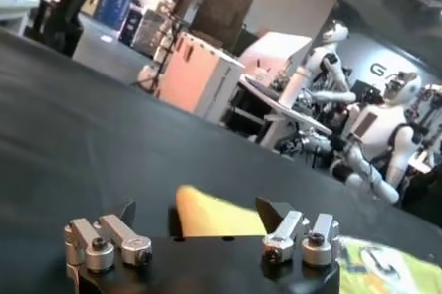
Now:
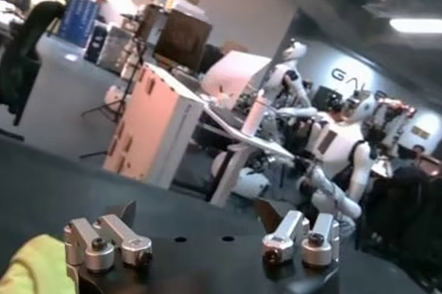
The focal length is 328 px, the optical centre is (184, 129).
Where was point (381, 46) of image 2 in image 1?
[429, 38]
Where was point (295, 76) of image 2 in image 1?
[334, 59]
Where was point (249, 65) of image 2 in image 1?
[288, 43]
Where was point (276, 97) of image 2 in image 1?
[312, 81]
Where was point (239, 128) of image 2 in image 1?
[276, 100]
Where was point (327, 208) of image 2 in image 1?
[361, 191]
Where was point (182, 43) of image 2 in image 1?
[221, 17]
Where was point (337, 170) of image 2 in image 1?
[376, 153]
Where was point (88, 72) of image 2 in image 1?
[122, 52]
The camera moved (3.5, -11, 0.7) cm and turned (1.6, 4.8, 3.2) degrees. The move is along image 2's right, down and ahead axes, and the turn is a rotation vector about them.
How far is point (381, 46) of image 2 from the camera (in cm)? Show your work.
Match in image 1: (429, 38)
Lens distortion: small
Corrected for the turn = (429, 38) rotated by (-1.6, -4.8, -3.2) degrees = (382, 41)
Disparity in y = 41 − 46 = -5 px, too small to triangulate
Depth by eye ≈ 647.2 cm
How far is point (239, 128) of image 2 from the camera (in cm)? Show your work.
Match in image 1: (276, 100)
Lens distortion: small
Corrected for the turn = (276, 100) rotated by (-1.6, -4.8, -3.2) degrees = (245, 105)
Disparity in y = 105 − 128 = -23 px
Pixels from centre = 105 − 129 = -24 px
Depth = (focal length × move down − pixels from centre × move ahead) / disparity = (328 × (-11) − (-24) × 0.7) / (-23) = (-3608 − (-16.8)) / (-23) = -3591.2 / (-23) = 156.1 cm
